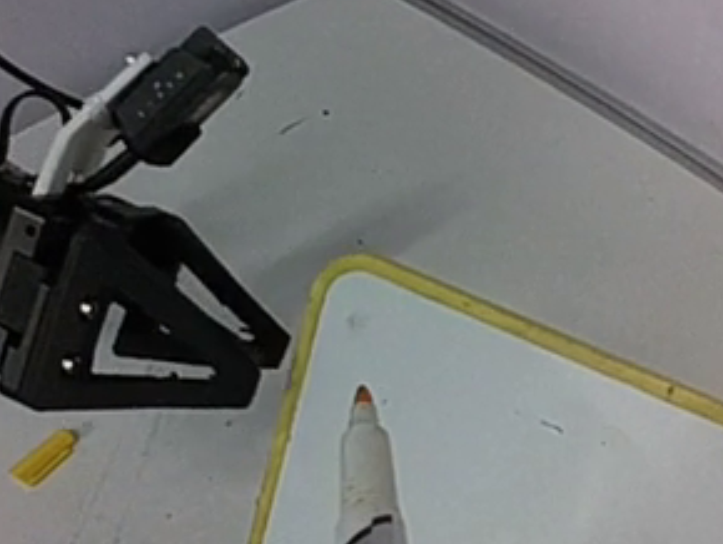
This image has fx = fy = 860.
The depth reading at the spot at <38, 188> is 30.4 centimeters.
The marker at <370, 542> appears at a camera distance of 10.9 centimeters.
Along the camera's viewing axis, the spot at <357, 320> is 28.8 centimeters out.
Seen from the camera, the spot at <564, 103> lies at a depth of 65.5 centimeters.
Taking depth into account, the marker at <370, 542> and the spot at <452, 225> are 47.2 centimeters apart.
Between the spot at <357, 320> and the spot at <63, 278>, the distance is 10.0 centimeters.
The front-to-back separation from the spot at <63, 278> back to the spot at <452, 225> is 29.6 centimeters.
